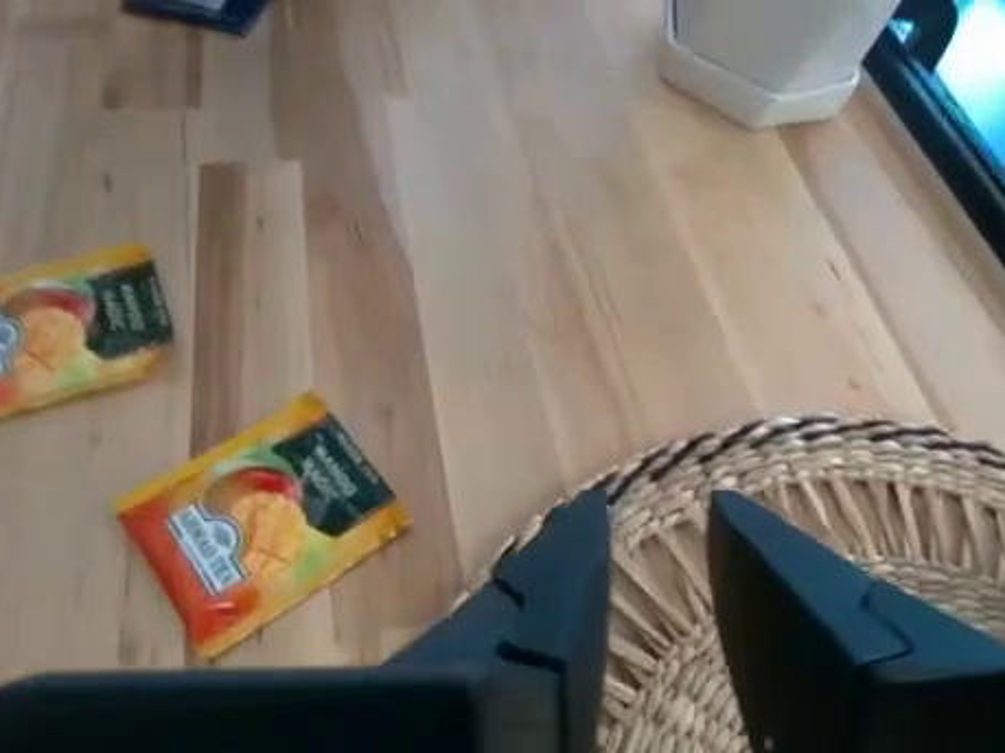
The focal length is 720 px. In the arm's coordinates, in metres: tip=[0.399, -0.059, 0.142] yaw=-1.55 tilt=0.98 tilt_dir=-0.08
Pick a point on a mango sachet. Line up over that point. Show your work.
Mango sachet: pixel (51, 331)
Spot straight below the gripper: (569, 718)
Error right in the image ~ -0.203 m
Error up in the image ~ 0.127 m
Image right, in the arm's axes = (cos(yaw), sin(yaw)) = (cos(-1.55), sin(-1.55)) = (0.021, -1.000)
Image up, in the arm's axes = (-sin(yaw), cos(yaw)) = (1.000, 0.021)
Move = error right * image right + error up * image up = -0.203 * (0.021, -1.000) + 0.127 * (1.000, 0.021) = (0.123, 0.206) m
New position = tip + move = (0.399, -0.059) + (0.123, 0.206) = (0.522, 0.147) m
Length of the move = sqrt(0.123**2 + 0.206**2) = 0.240 m
Lined up before moving (within 0.02 m)? 0.240 >= 0.02, so no
